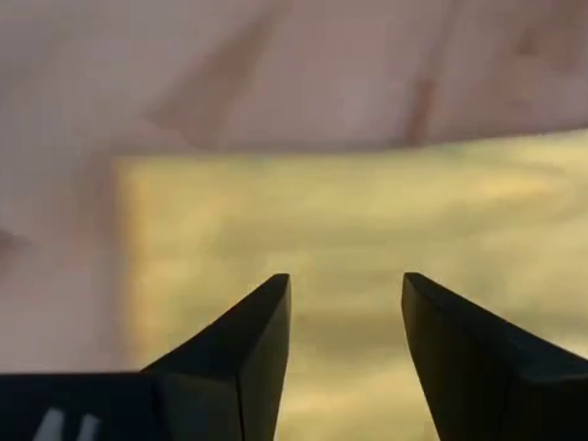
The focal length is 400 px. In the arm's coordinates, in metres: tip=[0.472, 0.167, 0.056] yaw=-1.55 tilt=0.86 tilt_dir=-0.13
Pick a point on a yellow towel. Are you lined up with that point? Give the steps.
Yellow towel: pixel (542, 221)
Where the gripper would land if lowered straight down: (316, 328)
Offset right in the image ≈ 0.115 m
Offset up in the image ≈ 0.058 m
Image right, in the arm's axes = (cos(yaw), sin(yaw)) = (cos(-1.55), sin(-1.55)) = (0.021, -1.000)
Image up, in the arm's axes = (-sin(yaw), cos(yaw)) = (1.000, 0.021)
Move = offset right × image right + offset up × image up = 0.115 × (0.021, -1.000) + 0.058 × (1.000, 0.021) = (0.060, -0.114) m
Goal = tip + move = (0.472, 0.167) + (0.060, -0.114) = (0.532, 0.053) m
Length of the move = √(0.060² + (-0.114)²) = 0.129 m
Lined up (within 0.02 m)? 0.129 ≥ 0.02, so no
